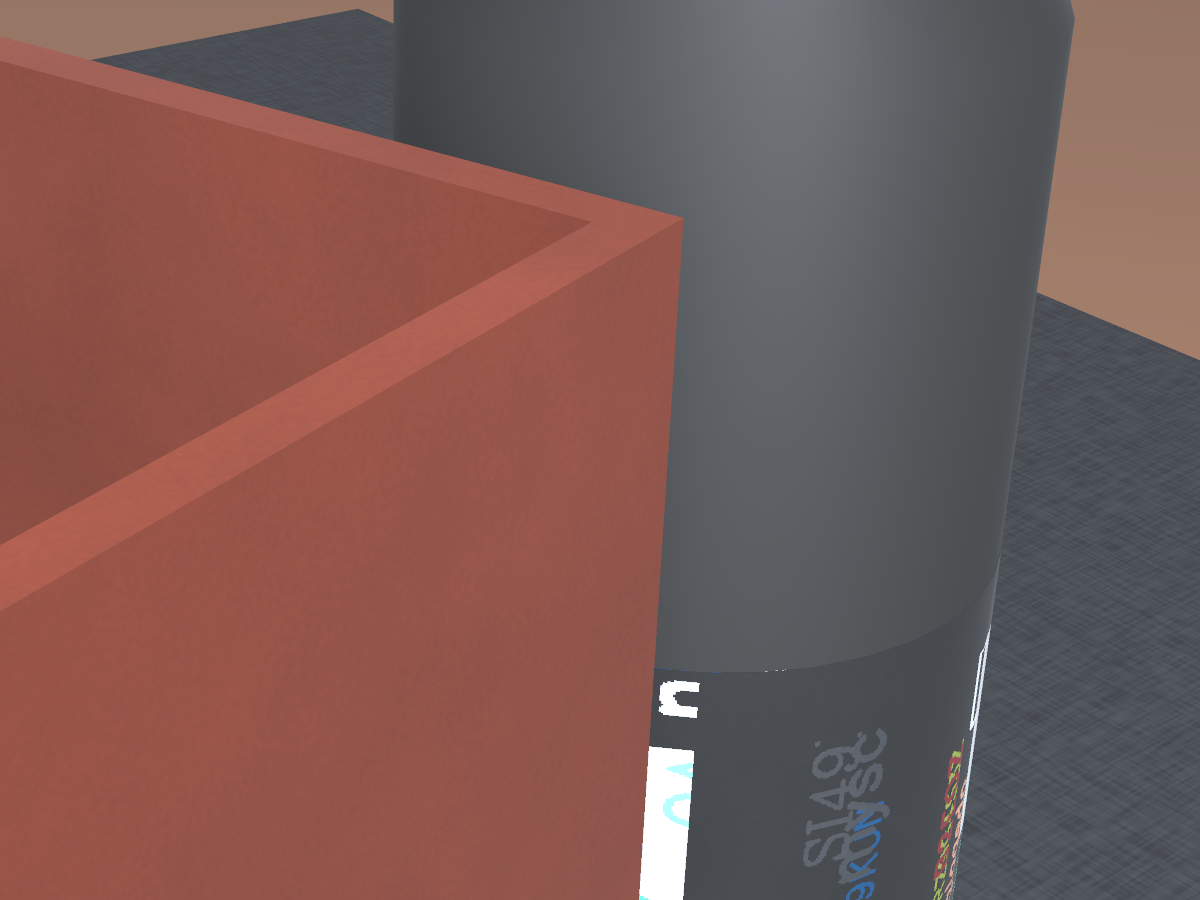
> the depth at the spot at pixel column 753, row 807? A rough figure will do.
Approximately 31 cm
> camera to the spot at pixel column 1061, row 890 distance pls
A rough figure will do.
Approximately 52 cm
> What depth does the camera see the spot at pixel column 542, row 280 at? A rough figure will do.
Approximately 25 cm
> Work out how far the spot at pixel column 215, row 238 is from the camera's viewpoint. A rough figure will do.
Approximately 30 cm
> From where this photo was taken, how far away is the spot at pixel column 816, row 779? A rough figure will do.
Approximately 32 cm
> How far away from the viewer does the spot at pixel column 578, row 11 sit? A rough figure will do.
Approximately 27 cm
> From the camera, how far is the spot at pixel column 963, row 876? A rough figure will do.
Approximately 53 cm
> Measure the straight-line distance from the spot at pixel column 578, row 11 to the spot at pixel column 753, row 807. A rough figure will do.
Approximately 11 cm
